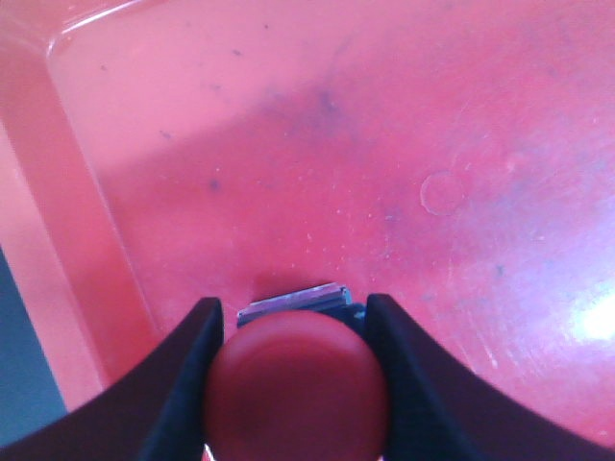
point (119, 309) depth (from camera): 0.17 m.
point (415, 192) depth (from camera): 0.18 m.
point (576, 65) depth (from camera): 0.18 m.
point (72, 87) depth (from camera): 0.18 m.
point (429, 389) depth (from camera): 0.08 m.
